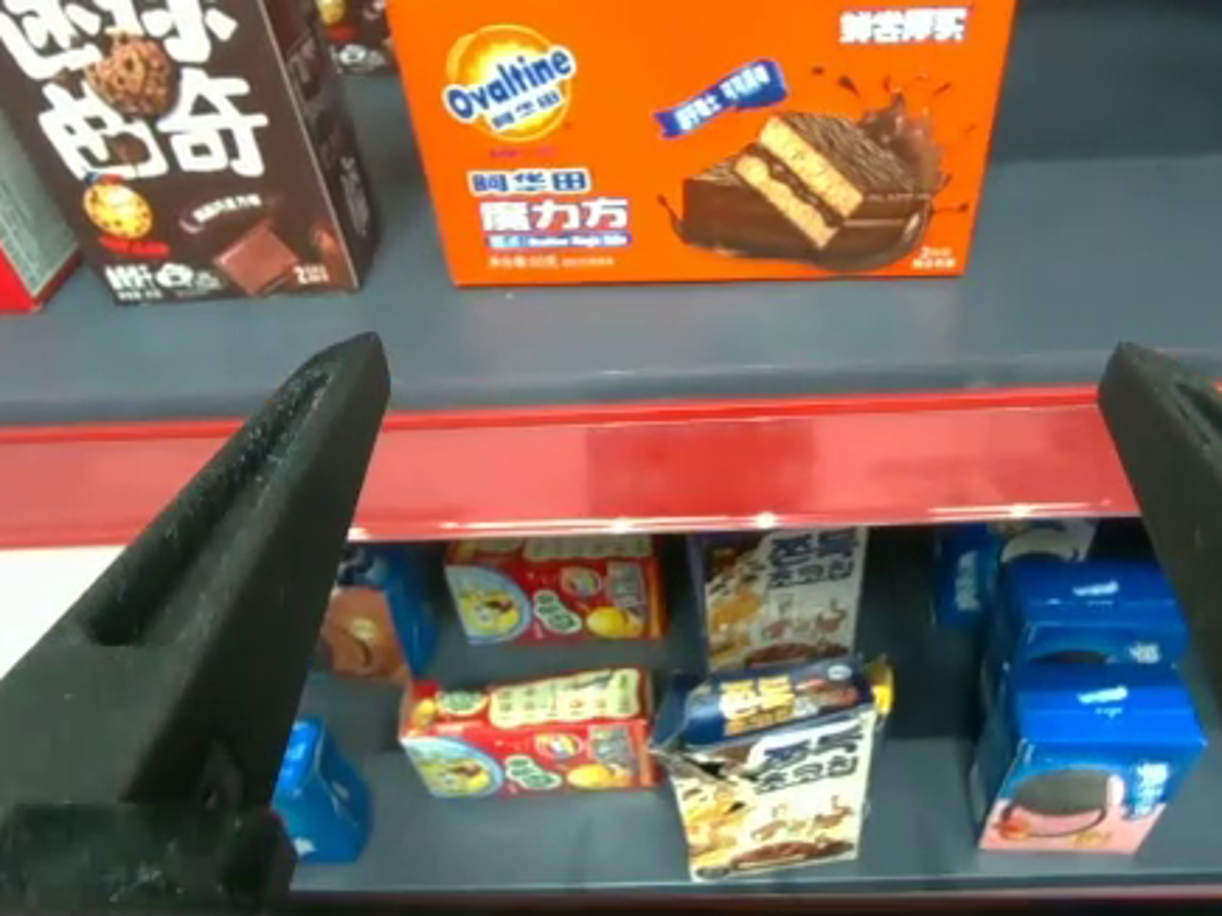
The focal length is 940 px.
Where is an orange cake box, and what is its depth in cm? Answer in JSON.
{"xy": [706, 99], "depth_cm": 27.0}
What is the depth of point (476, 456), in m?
0.28
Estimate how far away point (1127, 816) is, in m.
0.54
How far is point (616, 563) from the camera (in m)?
0.62
